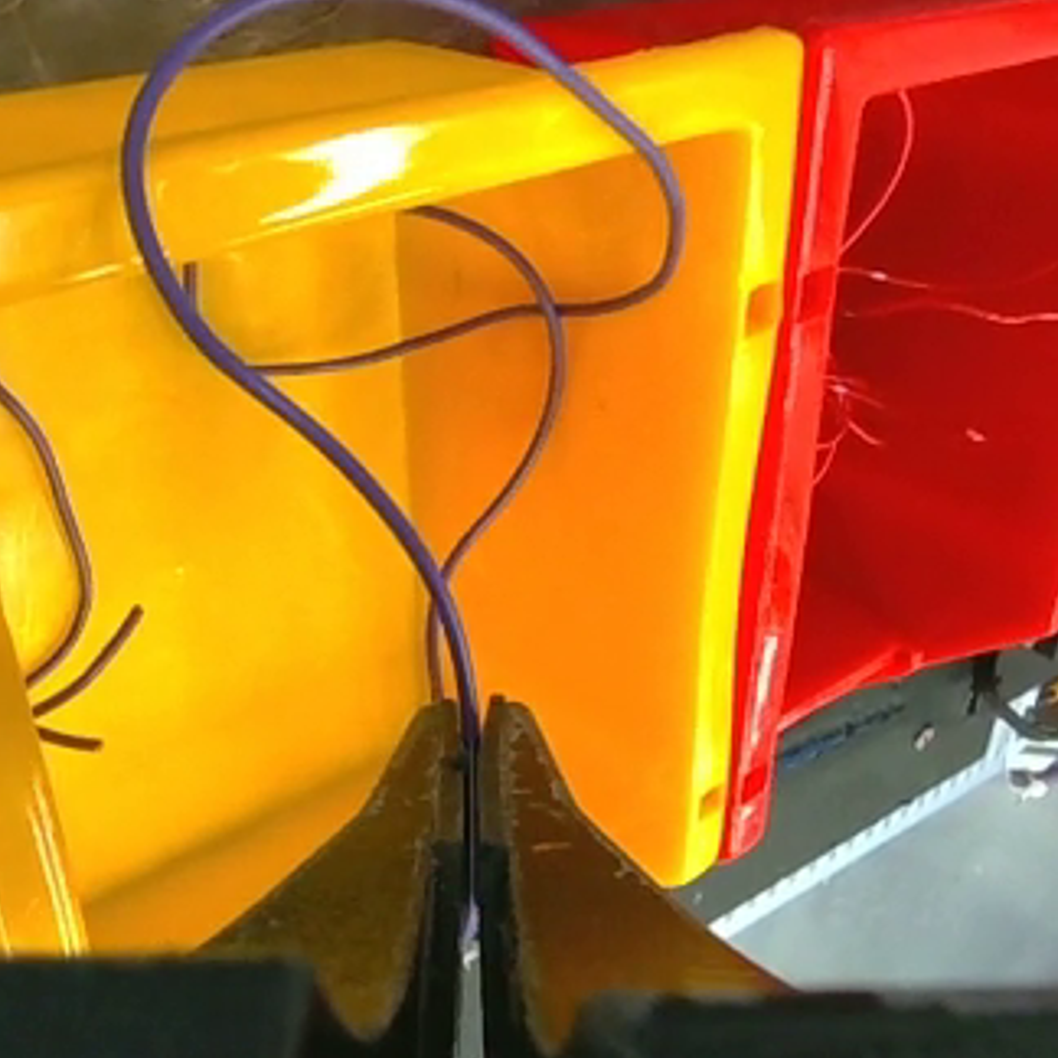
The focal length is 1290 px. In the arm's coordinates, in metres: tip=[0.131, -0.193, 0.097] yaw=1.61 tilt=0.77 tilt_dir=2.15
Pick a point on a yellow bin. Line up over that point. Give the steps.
Yellow bin: pixel (262, 687)
Going straight down, the gripper lands at: (128, 496)
Offset right in the image: about 0.021 m
Offset up in the image: about -0.047 m
Image right, in the arm's axes = (cos(yaw), sin(yaw)) = (cos(1.61), sin(1.61)) = (-0.039, 0.999)
Image up, in the arm's axes = (-sin(yaw), cos(yaw)) = (-0.999, -0.039)
Move = offset right * image right + offset up * image up = 0.021 * (-0.039, 0.999) + (-0.047) * (-0.999, -0.039) = (0.046, 0.023) m
Goal = tip + move = (0.131, -0.193) + (0.046, 0.023) = (0.177, -0.170) m
Distance to move = sqrt(0.046^2 + 0.023^2) = 0.051 m
Already lined up (within 0.02 m)? 0.051 >= 0.02, so no
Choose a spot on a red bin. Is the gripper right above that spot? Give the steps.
Red bin: pixel (997, 138)
Going straight down, the gripper lands at: (128, 496)
Offset right in the image: about 0.174 m
Offset up in the image: about 0.042 m
Image right, in the arm's axes = (cos(yaw), sin(yaw)) = (cos(1.61), sin(1.61)) = (-0.039, 0.999)
Image up, in the arm's axes = (-sin(yaw), cos(yaw)) = (-0.999, -0.039)
Move = offset right * image right + offset up * image up = 0.174 * (-0.039, 0.999) + 0.042 * (-0.999, -0.039) = (-0.049, 0.172) m
Goal = tip + move = (0.131, -0.193) + (-0.049, 0.172) = (0.082, -0.021) m
Distance to move = sqrt((-0.049)^2 + 0.172^2) = 0.179 m
Lined up (within 0.02 m)? 0.179 >= 0.02, so no
